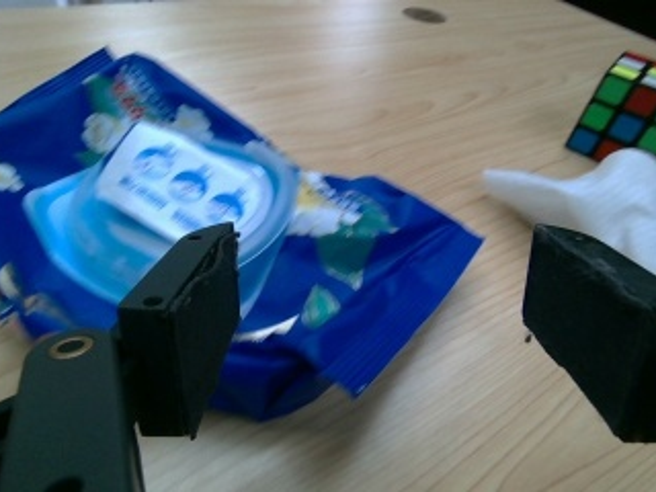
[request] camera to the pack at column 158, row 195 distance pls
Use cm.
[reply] ~17.4cm.
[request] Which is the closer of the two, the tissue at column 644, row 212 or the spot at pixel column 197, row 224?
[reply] The spot at pixel column 197, row 224.
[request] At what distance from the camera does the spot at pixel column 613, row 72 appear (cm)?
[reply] ~27.1cm.
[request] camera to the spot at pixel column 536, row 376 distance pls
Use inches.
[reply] ~7.0in.
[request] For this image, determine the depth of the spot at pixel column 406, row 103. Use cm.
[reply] ~33.1cm.
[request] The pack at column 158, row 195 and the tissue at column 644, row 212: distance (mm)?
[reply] ~216mm.
